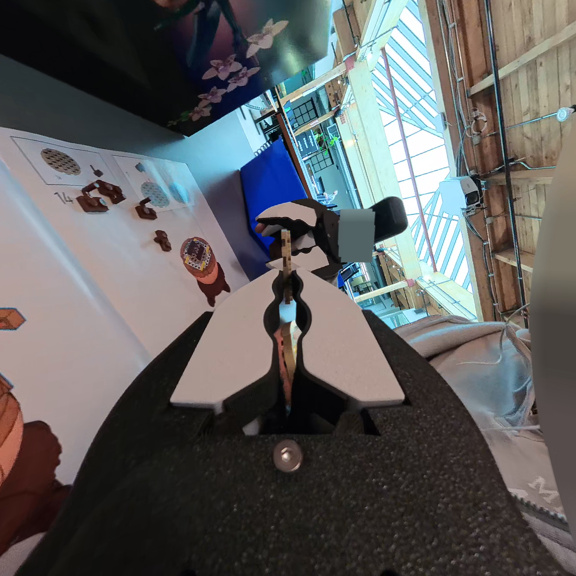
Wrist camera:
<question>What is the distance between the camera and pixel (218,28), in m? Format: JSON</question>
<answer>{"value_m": 0.168}</answer>
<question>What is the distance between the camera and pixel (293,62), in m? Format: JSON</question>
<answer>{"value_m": 0.251}</answer>
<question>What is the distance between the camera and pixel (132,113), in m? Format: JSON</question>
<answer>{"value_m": 0.217}</answer>
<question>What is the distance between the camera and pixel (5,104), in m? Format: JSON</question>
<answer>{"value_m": 0.119}</answer>
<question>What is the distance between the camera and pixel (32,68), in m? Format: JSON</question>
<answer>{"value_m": 0.140}</answer>
